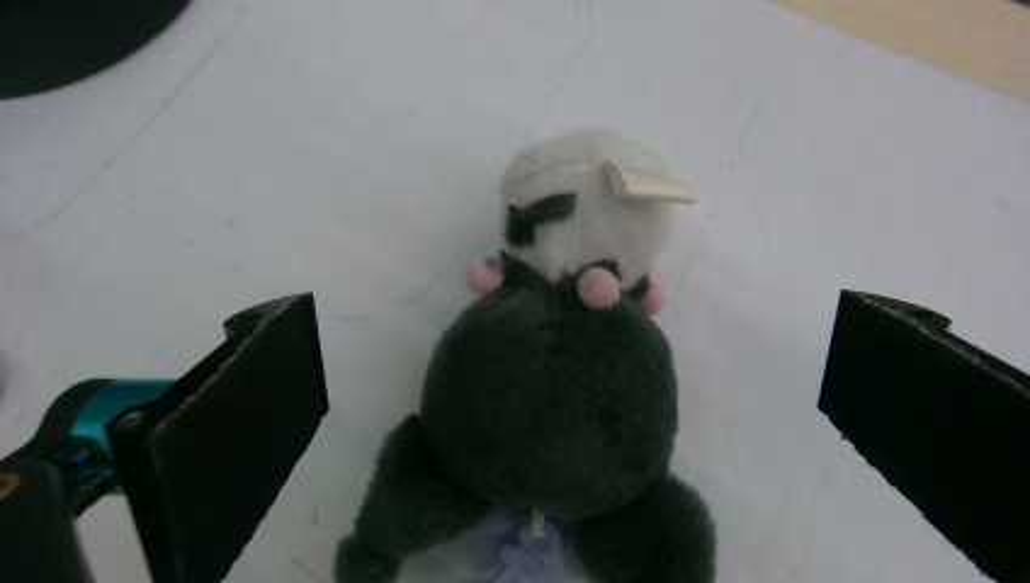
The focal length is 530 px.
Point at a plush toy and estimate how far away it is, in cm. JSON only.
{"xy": [542, 431], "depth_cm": 11.3}
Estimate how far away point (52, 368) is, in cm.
16.5
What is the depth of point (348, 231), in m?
0.182
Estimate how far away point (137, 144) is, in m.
0.193
